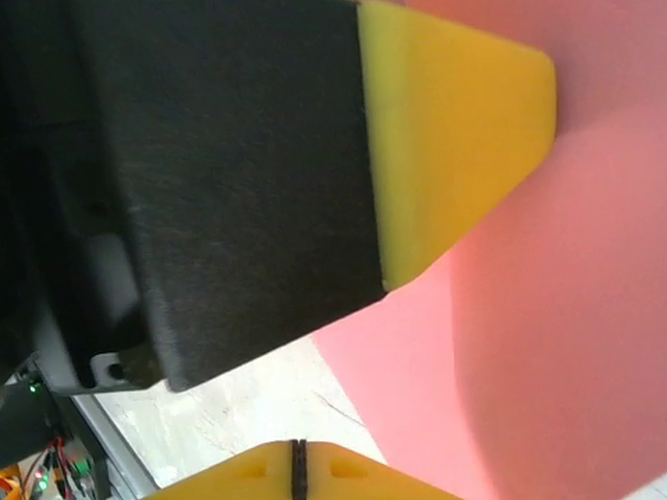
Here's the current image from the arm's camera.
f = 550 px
The sheet at column 605, row 319 or the surface at column 222, row 319, which one's closer?
a. the surface at column 222, row 319 b. the sheet at column 605, row 319
a.
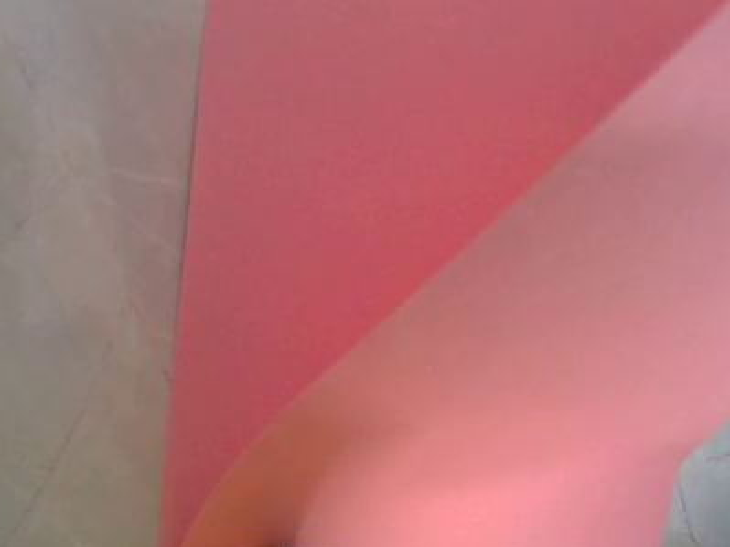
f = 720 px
The pink paper at column 440, row 158 or the surface at column 52, row 156, which one's closer?
a. the surface at column 52, row 156 b. the pink paper at column 440, row 158
a.
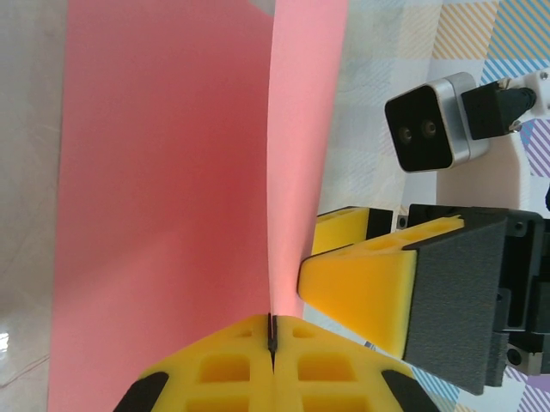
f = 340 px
The surface at column 91, row 177 or the sheet at column 173, row 172, which one's closer?
a. the surface at column 91, row 177 b. the sheet at column 173, row 172
a.
